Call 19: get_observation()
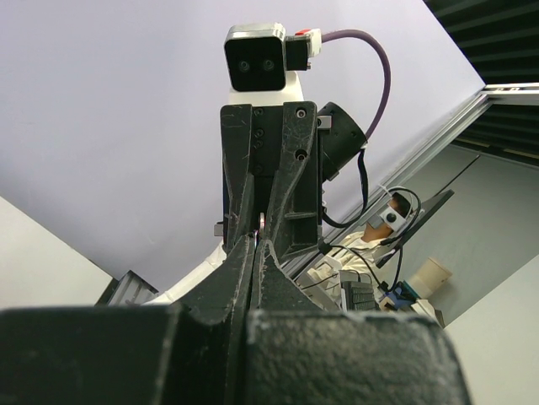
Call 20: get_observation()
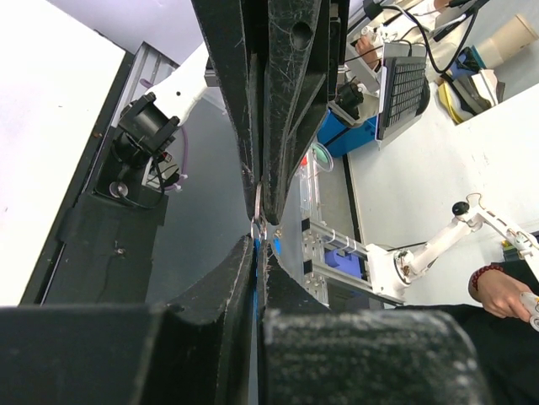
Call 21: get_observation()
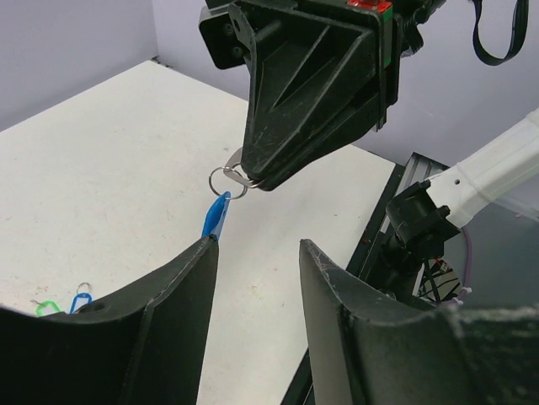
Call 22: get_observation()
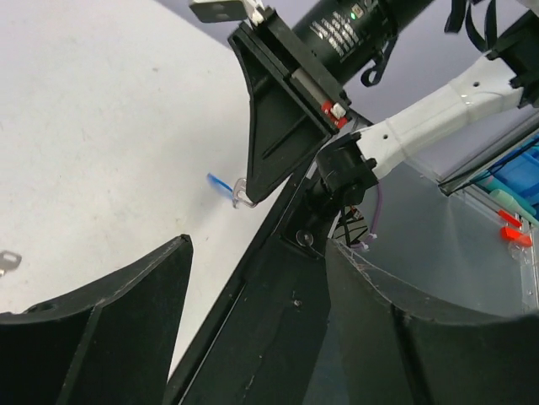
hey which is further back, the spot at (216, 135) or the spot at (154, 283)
The spot at (216, 135).

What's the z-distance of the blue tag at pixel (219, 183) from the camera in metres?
0.525m.

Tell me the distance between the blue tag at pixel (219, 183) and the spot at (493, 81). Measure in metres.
0.386m.

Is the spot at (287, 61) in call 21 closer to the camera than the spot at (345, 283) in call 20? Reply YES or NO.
YES.

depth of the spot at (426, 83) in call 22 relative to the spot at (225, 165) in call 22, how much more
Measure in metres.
0.096m.

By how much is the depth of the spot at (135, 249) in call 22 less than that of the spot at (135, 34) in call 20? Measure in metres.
0.277m.

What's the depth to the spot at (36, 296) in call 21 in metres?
0.437m.

